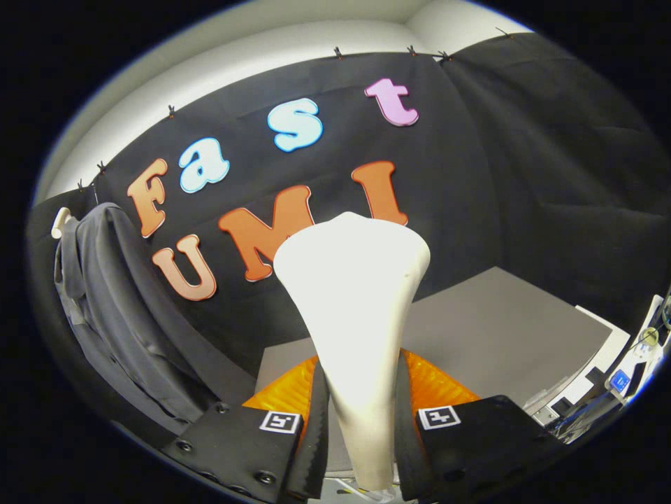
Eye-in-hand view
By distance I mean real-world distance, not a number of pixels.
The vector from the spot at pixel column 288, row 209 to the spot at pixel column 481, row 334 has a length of 0.793 metres.
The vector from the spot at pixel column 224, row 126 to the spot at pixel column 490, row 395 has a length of 1.169 metres.
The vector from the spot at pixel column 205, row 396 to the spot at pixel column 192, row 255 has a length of 0.776 metres.
